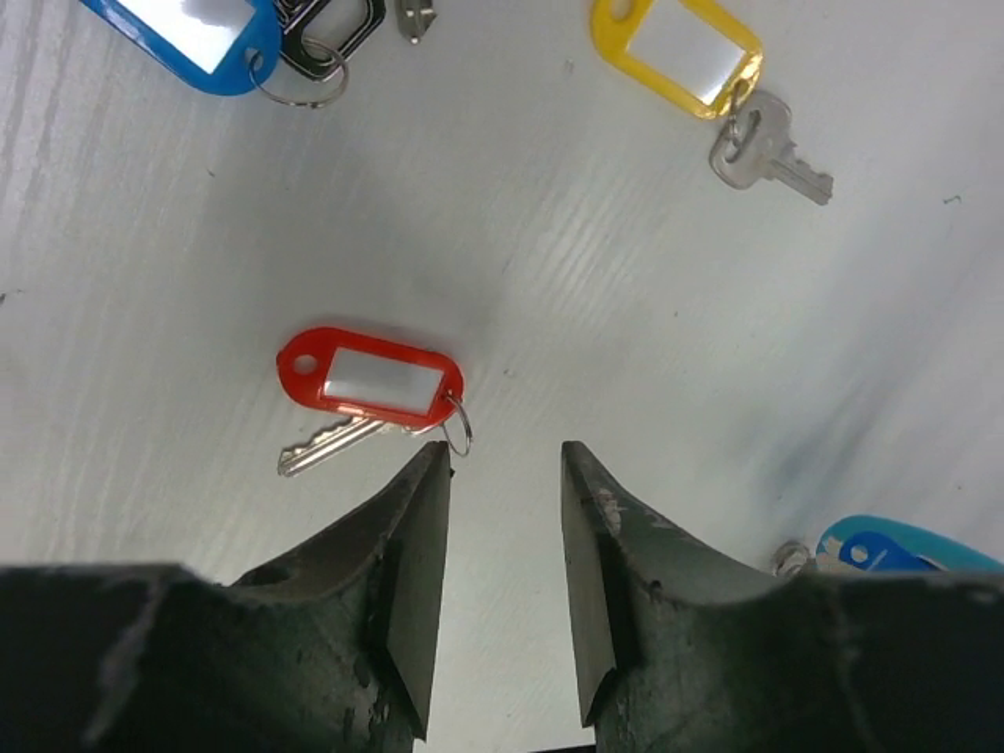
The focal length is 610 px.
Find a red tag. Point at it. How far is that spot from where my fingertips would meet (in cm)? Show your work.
Where the fingertips would meet: at (501, 454), depth ~ 14.9 cm
Red tag: at (333, 369), depth ~ 15.3 cm
Forward = object depth - fingertip depth = 15.3 - 14.9 = 0.4 cm
Right of the fingertips ~ -4.2 cm
Down from the fingertips ~ -2.1 cm
Distance = sqrt(forward**2 + right**2 + down**2) = sqrt(0.4**2 + (-4.2)**2 + (-2.1)**2) = 4.7 cm
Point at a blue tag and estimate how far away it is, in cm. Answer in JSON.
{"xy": [204, 40], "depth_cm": 10.8}
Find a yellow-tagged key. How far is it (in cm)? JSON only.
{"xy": [684, 47], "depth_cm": 14.6}
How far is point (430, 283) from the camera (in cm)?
15.4
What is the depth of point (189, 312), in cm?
13.3
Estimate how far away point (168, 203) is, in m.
0.121
